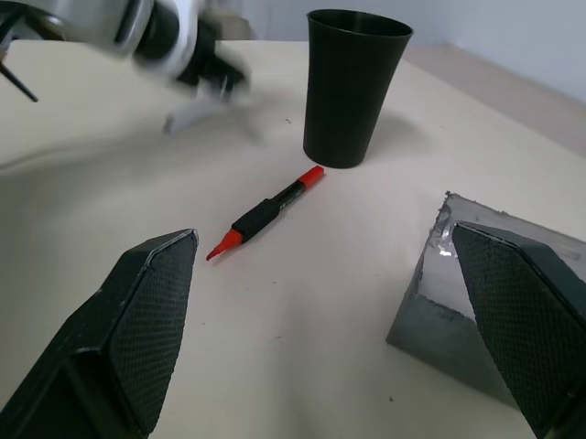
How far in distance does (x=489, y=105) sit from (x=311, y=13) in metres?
0.328

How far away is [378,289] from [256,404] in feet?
0.326

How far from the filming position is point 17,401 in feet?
0.163

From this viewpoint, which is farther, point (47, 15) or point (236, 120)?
point (236, 120)

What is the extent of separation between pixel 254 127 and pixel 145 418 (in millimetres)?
326

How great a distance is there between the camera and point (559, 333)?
0.062m

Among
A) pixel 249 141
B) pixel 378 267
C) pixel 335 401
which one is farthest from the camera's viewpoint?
pixel 249 141

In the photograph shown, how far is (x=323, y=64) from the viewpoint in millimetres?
268

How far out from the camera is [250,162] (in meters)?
0.321

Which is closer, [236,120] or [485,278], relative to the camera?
[485,278]

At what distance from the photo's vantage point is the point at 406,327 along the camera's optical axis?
0.185m

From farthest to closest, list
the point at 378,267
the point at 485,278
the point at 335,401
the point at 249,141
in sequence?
the point at 249,141 > the point at 378,267 > the point at 335,401 > the point at 485,278

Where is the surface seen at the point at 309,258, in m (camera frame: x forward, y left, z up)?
(0.238, -0.014, -0.026)

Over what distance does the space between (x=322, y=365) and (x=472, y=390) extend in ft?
0.241

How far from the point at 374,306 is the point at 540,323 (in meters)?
0.150

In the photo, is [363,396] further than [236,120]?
No

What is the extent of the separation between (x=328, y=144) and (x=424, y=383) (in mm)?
200

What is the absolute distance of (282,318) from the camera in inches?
7.91

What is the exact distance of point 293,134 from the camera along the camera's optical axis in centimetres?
36.6

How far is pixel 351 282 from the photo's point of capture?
0.225 m

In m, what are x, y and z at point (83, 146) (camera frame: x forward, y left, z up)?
(0.314, 0.179, 0.063)

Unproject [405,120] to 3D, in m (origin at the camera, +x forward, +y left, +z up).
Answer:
(0.419, -0.135, 0.115)

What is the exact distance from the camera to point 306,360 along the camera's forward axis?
183mm
